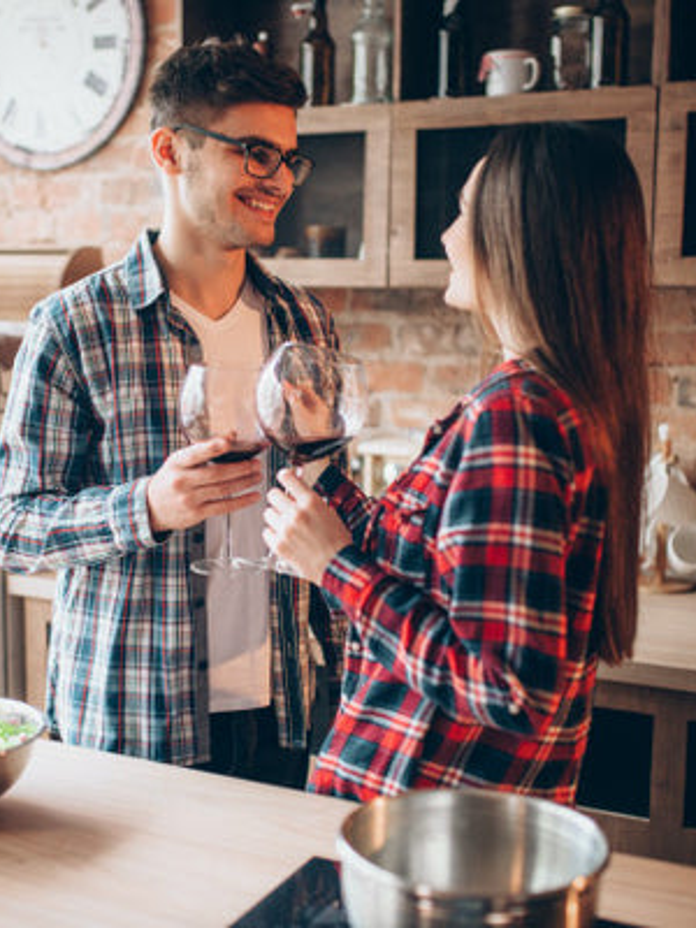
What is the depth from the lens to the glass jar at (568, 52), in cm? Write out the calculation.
Edges: (570, 5), (570, 90)
Real size parallel to the image plane ≈ 18.4 cm
Apparent size = 90 − 5 = 85 px
Focal length ≈ 1210 px
Distance = focal length × real size / apparent size = 1210 × 18.4 / 85 = 261.9 cm
